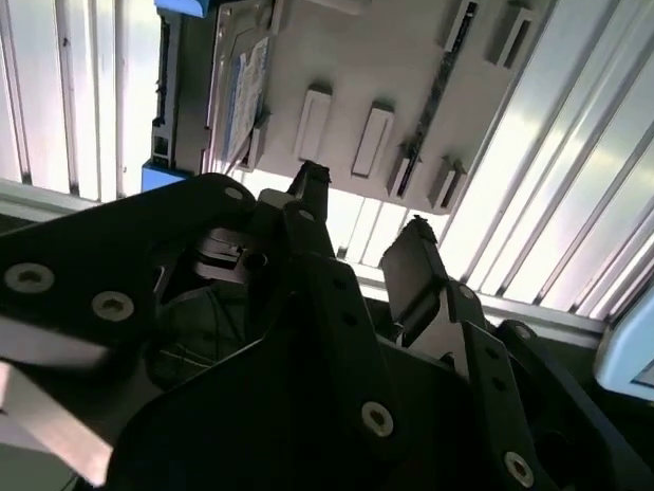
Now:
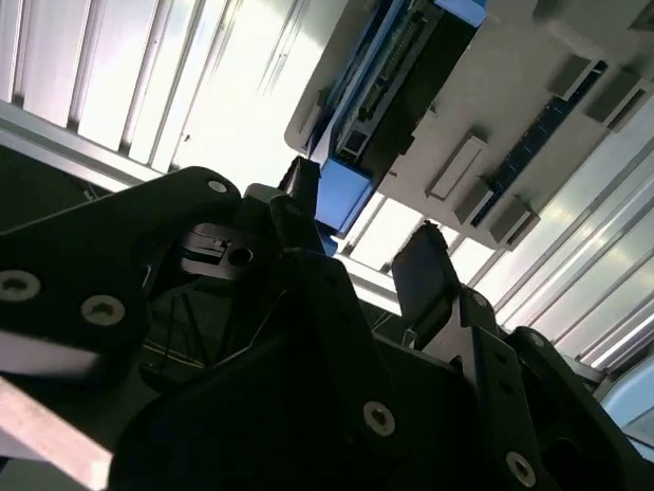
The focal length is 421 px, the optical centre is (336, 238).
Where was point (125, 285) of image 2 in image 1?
on the gripper
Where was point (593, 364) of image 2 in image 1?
[591, 314]
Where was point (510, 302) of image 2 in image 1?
[479, 264]
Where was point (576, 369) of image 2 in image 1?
[572, 322]
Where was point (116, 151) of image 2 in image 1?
[68, 194]
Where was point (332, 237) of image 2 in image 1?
hidden
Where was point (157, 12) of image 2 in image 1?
[63, 61]
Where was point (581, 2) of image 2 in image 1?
out of view
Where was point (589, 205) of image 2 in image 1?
[527, 151]
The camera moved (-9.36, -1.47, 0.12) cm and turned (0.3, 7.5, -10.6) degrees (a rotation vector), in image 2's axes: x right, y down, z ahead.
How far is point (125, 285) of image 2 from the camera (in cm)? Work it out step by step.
In image 1: it moves with the camera, so can't triangulate
Estimated depth: about 6.8 cm
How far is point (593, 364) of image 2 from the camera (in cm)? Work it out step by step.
In image 1: (591, 314)
Lens distortion: small
Corrected for the turn = (591, 314) rotated by (-0.3, -7.5, 10.6) degrees = (504, 349)
Disparity in x = 504 - 593 = -89 px
Pixels from centre = 504 - 336 = 168 px
Depth = (focal length * move right - pixels from centre * move ahead) / disparity = (421 * (-9.36) - 168 * 0.12) / (-89) = (-3940.56 - 20.16) / (-89) = -3960.72 / (-89) = 44.5 cm
